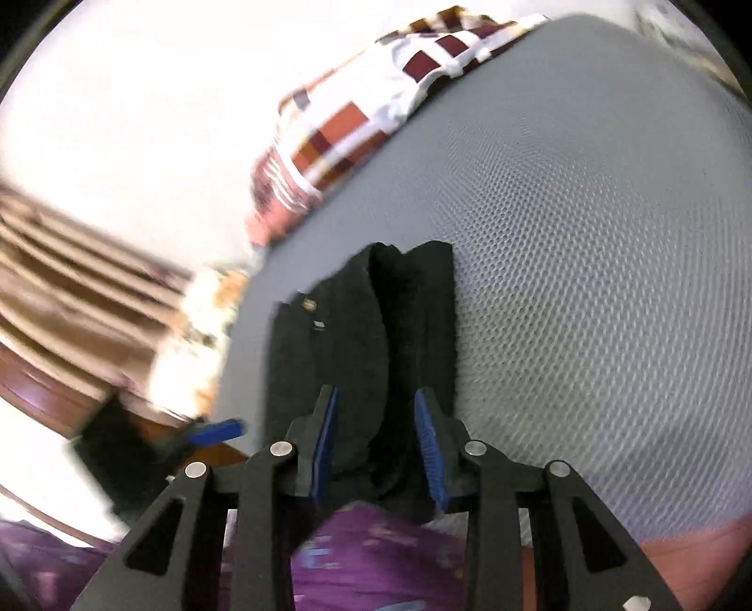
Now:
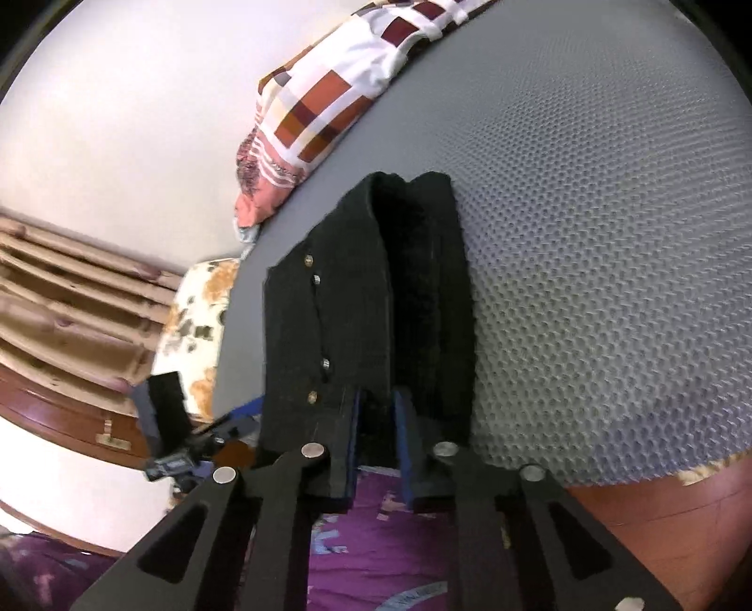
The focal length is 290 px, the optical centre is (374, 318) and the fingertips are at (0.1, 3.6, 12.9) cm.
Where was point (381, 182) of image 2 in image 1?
[380, 252]
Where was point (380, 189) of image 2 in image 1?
[378, 257]
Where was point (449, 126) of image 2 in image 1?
[457, 170]
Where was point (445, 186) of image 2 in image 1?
[443, 252]
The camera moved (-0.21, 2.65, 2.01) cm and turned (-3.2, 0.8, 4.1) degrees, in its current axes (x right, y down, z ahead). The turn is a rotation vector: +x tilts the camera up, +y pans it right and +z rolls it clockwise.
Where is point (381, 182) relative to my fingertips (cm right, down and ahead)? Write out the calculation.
Match in image 1: (380, 252)
Lens distortion: too large to triangulate
Estimated depth ≈ 16.2 cm
Right of the camera ≈ 0.4 cm
Down from the camera ≈ -8.2 cm
Offset = (right, down, depth) − fingertips = (0.4, -8.2, 16.2) − (0.1, 3.6, 12.9) = (0.3, -11.8, 3.3) cm
Between the fingers? no
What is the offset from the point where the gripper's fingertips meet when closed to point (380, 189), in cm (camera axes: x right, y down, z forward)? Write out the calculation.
Match in image 1: (378, 257)
Lens distortion: too large to triangulate
Estimated depth ≈ 16.2 cm
Right of the camera ≈ 0.4 cm
Down from the camera ≈ -7.8 cm
Offset = (right, down, depth) − fingertips = (0.4, -7.8, 16.2) − (0.1, 3.6, 12.9) = (0.3, -11.4, 3.3) cm
Between the fingers? no
